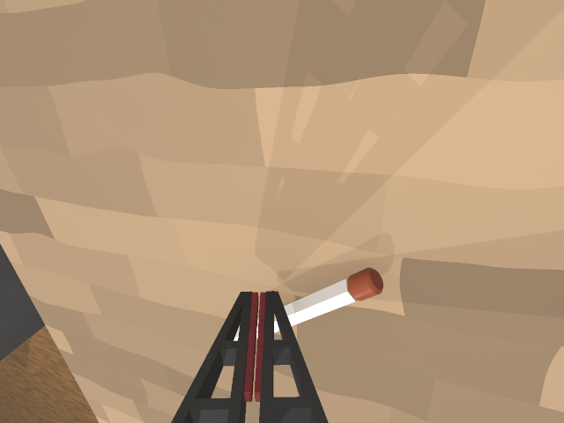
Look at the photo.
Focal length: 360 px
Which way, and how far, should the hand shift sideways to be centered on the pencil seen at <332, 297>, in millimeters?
It's 25 mm right.
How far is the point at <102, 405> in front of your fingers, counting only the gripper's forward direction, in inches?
Something like 2.1 in.
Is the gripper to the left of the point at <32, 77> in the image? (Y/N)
N
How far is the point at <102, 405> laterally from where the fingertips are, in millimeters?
Estimate: 125 mm left.
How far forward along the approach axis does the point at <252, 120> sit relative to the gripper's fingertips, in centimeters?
Around 1.0 cm to go.
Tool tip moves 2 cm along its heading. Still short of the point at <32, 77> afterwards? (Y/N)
Y
